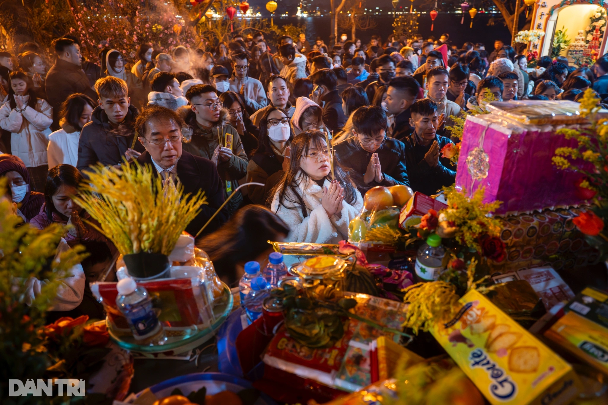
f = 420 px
The distance between the lens and the plastic water bottle at pixel (139, 313) is 102.5 cm.
Going straight from the glass plate at pixel (185, 337) to the man wearing eyeglasses at pixel (180, 164) covers 109.5 cm.
For the man wearing eyeglasses at pixel (180, 164) versus the pink gift box at pixel (514, 166), closer to the camera is the pink gift box.
